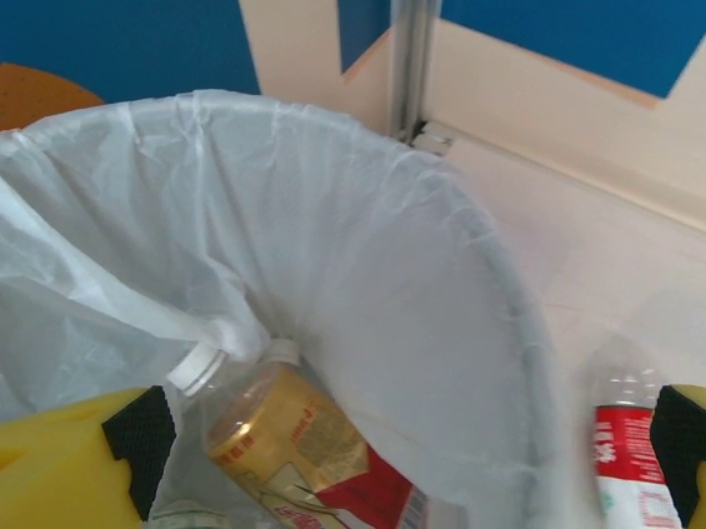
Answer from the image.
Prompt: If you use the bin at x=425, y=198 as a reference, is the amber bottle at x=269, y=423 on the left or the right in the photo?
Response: Left.

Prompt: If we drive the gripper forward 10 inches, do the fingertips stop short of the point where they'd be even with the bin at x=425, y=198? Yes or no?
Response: No.

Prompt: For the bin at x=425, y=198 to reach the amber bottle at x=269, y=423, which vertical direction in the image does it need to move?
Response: Down.

